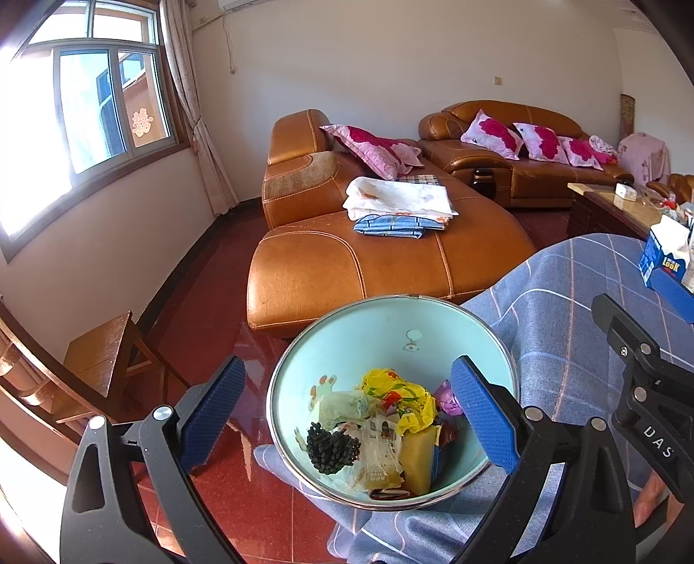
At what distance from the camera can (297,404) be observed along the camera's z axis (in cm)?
25.2

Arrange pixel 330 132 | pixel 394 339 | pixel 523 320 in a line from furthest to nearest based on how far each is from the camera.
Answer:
1. pixel 330 132
2. pixel 394 339
3. pixel 523 320

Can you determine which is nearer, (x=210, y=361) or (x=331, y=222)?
(x=331, y=222)

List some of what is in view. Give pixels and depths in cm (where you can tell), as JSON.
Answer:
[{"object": "pale green bin", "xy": [347, 342], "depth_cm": 31.1}, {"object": "wooden stool", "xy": [104, 351]}, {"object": "orange leather sofa", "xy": [369, 256], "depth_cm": 79.8}]

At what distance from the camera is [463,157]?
1.48 meters

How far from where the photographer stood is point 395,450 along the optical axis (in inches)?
10.06

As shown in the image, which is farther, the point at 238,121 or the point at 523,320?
the point at 238,121

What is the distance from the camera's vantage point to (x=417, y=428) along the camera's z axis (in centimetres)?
25.6

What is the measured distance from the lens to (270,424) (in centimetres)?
19.0

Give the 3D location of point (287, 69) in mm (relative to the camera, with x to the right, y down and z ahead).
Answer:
(-538, -1926, 1776)

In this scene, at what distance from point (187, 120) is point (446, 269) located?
2.33 metres

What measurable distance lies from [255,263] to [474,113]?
86.83 inches

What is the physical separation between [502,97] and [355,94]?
60.33 inches

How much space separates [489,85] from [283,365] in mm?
3002

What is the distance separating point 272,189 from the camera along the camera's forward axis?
1.04 m

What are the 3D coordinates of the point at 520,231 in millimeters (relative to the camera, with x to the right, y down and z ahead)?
(606, -188, 785)

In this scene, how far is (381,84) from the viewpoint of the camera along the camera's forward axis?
6.273 feet

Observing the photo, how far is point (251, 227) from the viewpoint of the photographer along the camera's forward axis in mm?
2191
